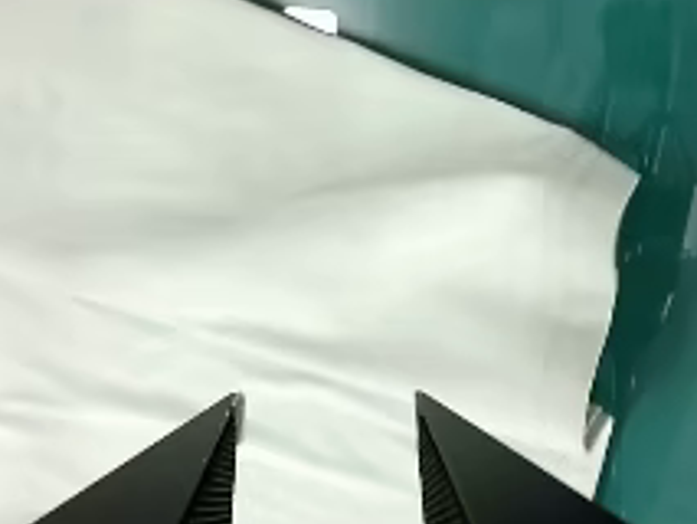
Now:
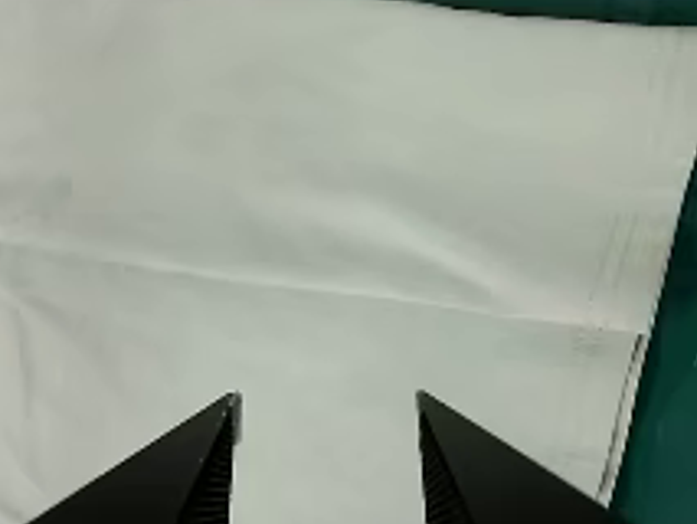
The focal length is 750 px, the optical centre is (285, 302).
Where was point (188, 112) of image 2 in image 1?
[130, 208]
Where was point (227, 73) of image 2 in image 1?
[171, 170]
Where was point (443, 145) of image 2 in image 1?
[404, 262]
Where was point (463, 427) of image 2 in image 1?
on the gripper
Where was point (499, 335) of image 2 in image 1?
hidden
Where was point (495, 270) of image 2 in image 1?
[460, 390]
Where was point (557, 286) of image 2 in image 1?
[524, 410]
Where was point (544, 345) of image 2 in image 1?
hidden
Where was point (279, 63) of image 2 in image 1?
[227, 164]
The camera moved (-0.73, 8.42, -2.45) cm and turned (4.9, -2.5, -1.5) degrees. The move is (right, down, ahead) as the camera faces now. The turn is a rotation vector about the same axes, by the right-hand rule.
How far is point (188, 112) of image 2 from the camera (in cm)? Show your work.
Match in image 1: (130, 208)
Lens distortion: small
Corrected for the turn = (130, 208) rotated by (-4.9, 2.5, 1.5) degrees = (166, 270)
Shift in y = 270 - 112 = 158 px
Pixels from centre = 270 - 302 = -32 px
Depth = (focal length × move down - pixels from centre × move ahead) / shift = (750 × 8.42 - (-32) × (-2.45)) / 158 = (6315 - 78.4) / 158 = 6236.6 / 158 = 39.5 cm
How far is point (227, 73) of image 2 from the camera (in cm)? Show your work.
Match in image 1: (171, 170)
Lens distortion: small
Corrected for the turn = (171, 170) rotated by (-4.9, 2.5, 1.5) degrees = (208, 233)
Shift in y = 233 - 73 = 160 px
Pixels from centre = 233 - 302 = -69 px
Depth = (focal length × move down - pixels from centre × move ahead) / shift = (750 × 8.42 - (-69) × (-2.45)) / 160 = (6315 - 169.05) / 160 = 6145.95 / 160 = 38.4 cm
